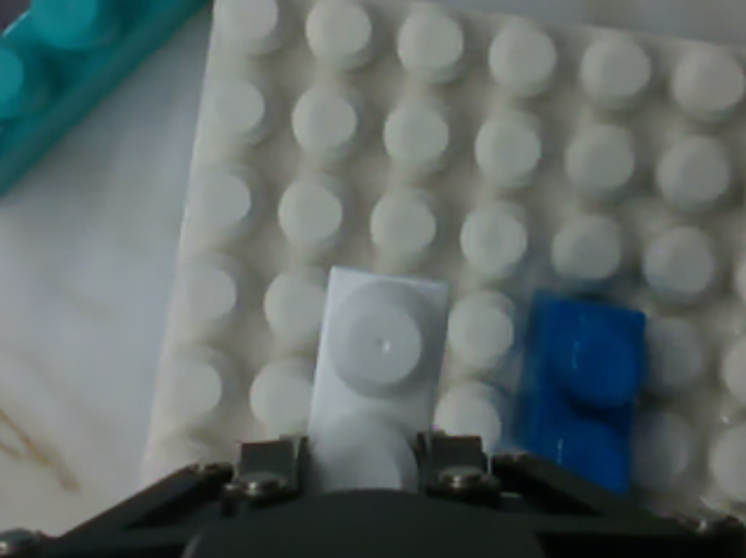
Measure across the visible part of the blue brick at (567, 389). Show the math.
Real size: about 3.7 cm
Edge pixels: (521, 383), (637, 400)
Size in the image = sqrt((637 - 521)^2 + (400 - 383)^2) = 117 px
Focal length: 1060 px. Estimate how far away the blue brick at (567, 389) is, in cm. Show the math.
Depth = focal length * real size / size in the image = 1060 * 3.7 / 117 = 33.5 cm
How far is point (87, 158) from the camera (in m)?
0.399
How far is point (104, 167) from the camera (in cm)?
39.8
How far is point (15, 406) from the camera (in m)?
0.397
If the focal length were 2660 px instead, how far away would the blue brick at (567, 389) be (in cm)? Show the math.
Depth = focal length * real size / size in the image = 2660 * 3.7 / 117 = 84.1 cm
